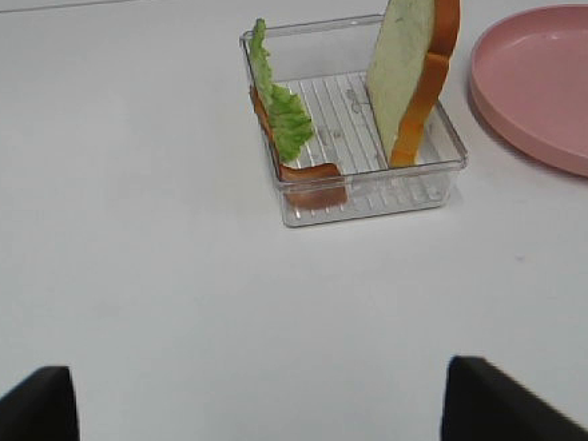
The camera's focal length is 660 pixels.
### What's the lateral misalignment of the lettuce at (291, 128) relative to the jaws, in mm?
34 millimeters to the right

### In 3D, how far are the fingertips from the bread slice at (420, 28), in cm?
38.8 centimeters

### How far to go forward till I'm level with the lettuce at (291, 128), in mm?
411 millimeters

